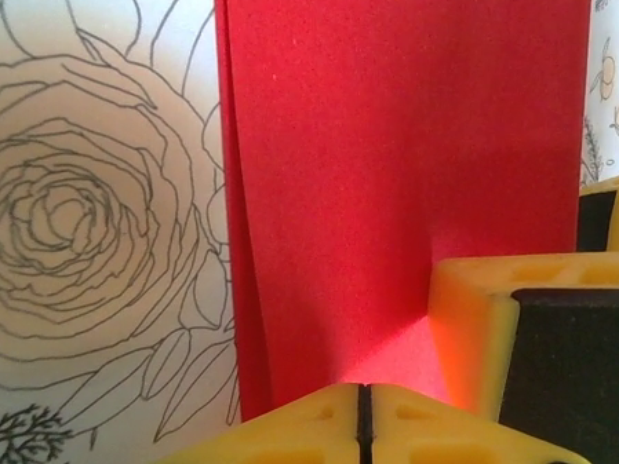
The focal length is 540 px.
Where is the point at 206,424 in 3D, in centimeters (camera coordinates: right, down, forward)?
(-1.6, 3.1, 8.8)

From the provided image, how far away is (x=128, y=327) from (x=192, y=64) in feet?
0.12

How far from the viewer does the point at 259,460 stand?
72 mm

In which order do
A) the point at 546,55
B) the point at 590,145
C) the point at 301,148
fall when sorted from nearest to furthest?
the point at 301,148 < the point at 546,55 < the point at 590,145

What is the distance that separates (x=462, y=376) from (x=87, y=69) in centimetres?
7.7

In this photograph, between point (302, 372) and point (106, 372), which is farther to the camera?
point (302, 372)

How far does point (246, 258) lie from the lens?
0.285ft

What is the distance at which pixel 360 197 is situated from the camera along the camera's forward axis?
9.8 centimetres

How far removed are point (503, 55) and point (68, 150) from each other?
0.300 ft

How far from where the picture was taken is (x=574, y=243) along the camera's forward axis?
13.3cm

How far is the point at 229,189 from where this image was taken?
83 mm

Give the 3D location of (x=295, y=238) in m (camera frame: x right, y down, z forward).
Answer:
(-0.002, 0.001, 0.091)

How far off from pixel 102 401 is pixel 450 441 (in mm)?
47

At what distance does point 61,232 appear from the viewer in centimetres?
6.9

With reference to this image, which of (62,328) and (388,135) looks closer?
(62,328)

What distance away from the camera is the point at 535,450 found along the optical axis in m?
0.06

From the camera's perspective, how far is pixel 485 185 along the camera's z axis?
119 millimetres

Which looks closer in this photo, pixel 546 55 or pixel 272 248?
pixel 272 248

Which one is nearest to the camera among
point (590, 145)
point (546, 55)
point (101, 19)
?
point (101, 19)

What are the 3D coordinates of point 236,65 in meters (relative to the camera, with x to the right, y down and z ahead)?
(-0.011, -0.025, 0.079)

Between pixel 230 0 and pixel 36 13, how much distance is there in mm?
26

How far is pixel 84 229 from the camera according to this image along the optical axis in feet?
0.23

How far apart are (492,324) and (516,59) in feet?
0.22
